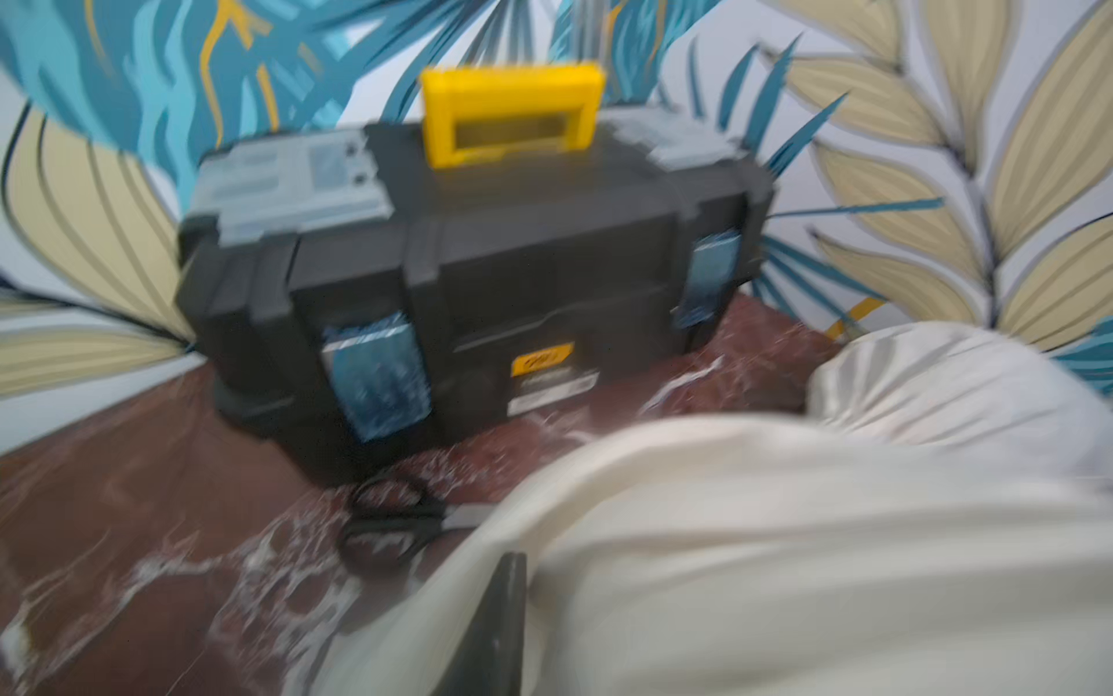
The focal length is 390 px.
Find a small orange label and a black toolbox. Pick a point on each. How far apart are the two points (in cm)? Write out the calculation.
Small orange label: at (535, 361), depth ≈ 30.3 cm
Black toolbox: at (442, 300), depth ≈ 23.0 cm
Difference across the image ≈ 6.2 cm
Depth difference = 30.3 − 23.0 = 7.3 cm
Distance = √(difference across the image² + depth difference²) = √(6.2² + 7.3²) = 9.6 cm
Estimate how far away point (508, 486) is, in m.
0.303
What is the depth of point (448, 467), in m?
0.310
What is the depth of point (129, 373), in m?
0.349
